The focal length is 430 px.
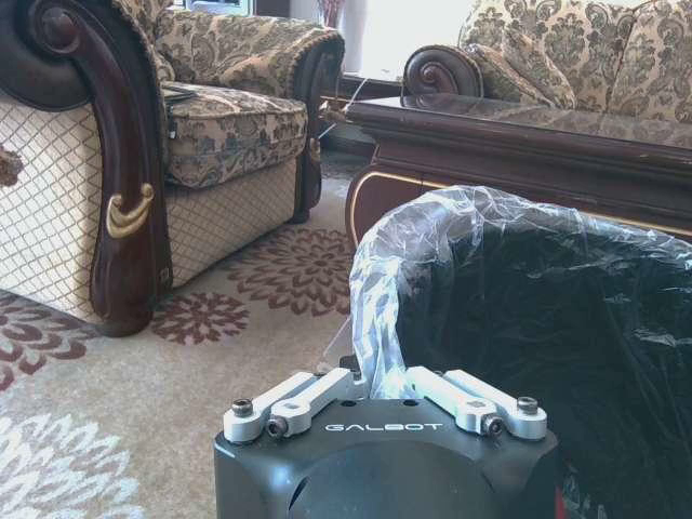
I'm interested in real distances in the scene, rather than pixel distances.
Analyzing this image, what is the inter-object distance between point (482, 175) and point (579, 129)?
14.6 cm

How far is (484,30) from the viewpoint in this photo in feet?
7.027

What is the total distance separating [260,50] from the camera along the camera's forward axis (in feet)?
4.394

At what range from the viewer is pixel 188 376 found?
820 millimetres

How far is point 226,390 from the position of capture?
79.9 cm

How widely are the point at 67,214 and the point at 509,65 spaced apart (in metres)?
1.704

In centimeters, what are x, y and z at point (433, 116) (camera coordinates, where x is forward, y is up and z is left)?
(61.2, 21.5, -12.3)

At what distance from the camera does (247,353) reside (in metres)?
0.905

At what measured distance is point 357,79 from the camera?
194.3cm

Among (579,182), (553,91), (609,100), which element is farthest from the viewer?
(609,100)

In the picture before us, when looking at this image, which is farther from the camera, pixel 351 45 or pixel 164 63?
pixel 351 45

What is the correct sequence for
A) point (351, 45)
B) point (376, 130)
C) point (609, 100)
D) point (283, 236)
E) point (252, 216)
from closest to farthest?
point (376, 130)
point (252, 216)
point (283, 236)
point (609, 100)
point (351, 45)

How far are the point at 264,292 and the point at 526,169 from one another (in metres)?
0.740

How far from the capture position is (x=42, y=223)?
79.6 cm

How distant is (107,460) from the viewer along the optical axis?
0.639 m

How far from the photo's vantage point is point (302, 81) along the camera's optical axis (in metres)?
1.344

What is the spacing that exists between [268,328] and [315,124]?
2.591 feet

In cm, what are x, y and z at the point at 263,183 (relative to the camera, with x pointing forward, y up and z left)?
(127.0, 24.5, 24.8)

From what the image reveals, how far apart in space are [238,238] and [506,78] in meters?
1.294

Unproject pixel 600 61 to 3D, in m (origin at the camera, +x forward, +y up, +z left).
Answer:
(2.017, 0.975, -1.206)

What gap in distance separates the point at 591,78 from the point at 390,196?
1.898 m

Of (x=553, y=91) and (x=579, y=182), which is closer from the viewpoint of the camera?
(x=579, y=182)

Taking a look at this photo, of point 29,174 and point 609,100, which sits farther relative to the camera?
point 609,100
